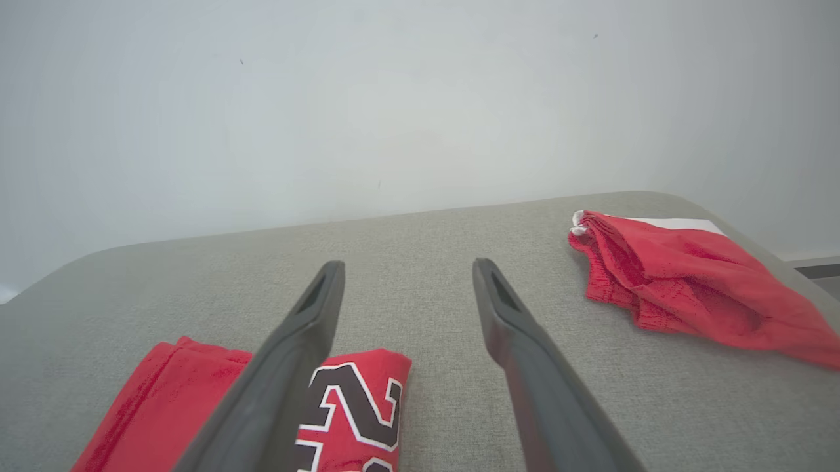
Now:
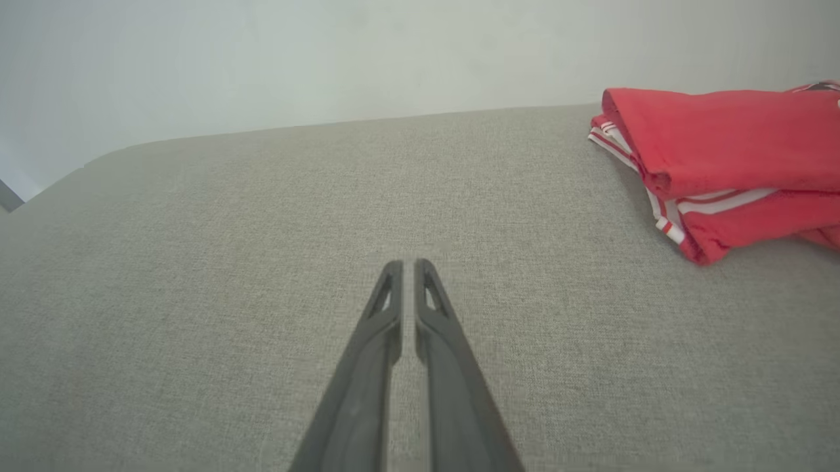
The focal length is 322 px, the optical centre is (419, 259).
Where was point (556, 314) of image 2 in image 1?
[484, 422]
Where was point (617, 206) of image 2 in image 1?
[535, 312]
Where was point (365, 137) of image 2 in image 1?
[327, 247]
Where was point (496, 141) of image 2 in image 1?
[439, 249]
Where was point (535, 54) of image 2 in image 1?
[475, 162]
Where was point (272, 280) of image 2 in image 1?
hidden
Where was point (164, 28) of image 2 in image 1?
[145, 146]
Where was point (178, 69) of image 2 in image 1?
[156, 179]
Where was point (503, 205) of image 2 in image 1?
[441, 315]
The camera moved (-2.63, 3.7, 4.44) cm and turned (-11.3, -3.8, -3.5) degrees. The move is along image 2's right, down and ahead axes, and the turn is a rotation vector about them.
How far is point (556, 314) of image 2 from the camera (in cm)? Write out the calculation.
Match in image 1: (484, 422)
Lens distortion: small
Corrected for the turn = (484, 422) rotated by (11.3, 3.8, 3.5) degrees = (493, 354)
Parallax in x = 493 - 556 = -63 px
Pixels from centre = 493 - 419 = 74 px
Depth = (focal length * move right - pixels from centre * move ahead) / parallax = (322 * (-2.63) - 74 * 4.44) / (-63) = (-846.86 - 328.56) / (-63) = -1175.42 / (-63) = 18.7 cm
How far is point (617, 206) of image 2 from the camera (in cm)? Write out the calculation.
Match in image 1: (535, 312)
Lens distortion: small
Corrected for the turn = (535, 312) rotated by (11.3, 3.8, 3.5) degrees = (556, 256)
Parallax in x = 556 - 617 = -61 px
Pixels from centre = 556 - 419 = 137 px
Depth = (focal length * move right - pixels from centre * move ahead) / parallax = (322 * (-2.63) - 137 * 4.44) / (-61) = (-846.86 - 608.28) / (-61) = -1455.14 / (-61) = 23.9 cm
